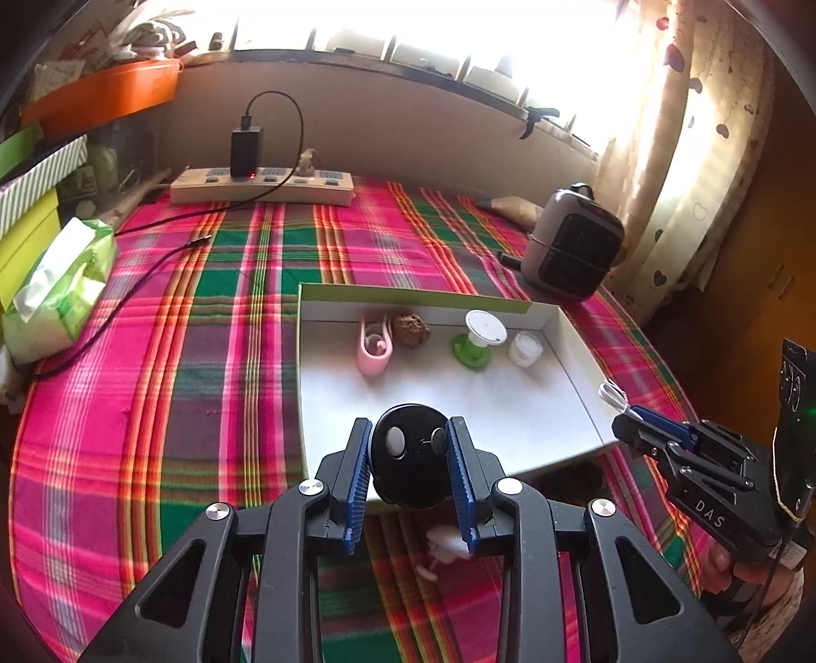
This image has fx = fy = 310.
To reach the walnut in this image, which way should the round black disc go vertically?
Answer: up
So if the small white jar at 526,348 were to go to where the green-and-white spool at 477,339 is, what's that move in the camera's left/right, up/down and forward/back? Roughly is fine.
Answer: left 2 inches, then up 0 inches, then back 1 inch
Horizontal direction for moving the pink clip to the small white jar? (left/right)
Answer: right
